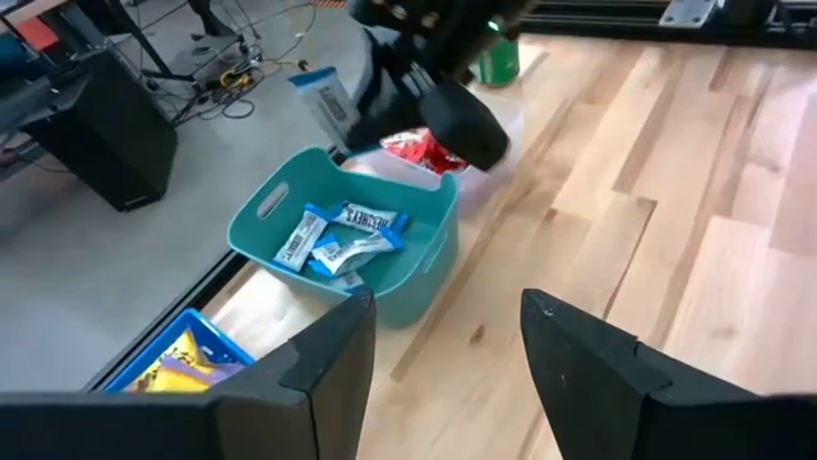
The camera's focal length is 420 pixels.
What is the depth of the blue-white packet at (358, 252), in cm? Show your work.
Physical size: about 9.2 cm
Opposite edges: (311, 267), (400, 239)
Apparent size = sqrt((400 - 311)^2 + (267 - 239)^2) = 93 px
Depth = focal length * physical size / apparent size = 420 * 9.2 / 93 = 41.5 cm
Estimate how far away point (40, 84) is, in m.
2.02
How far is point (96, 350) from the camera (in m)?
1.61
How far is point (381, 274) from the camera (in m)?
0.41
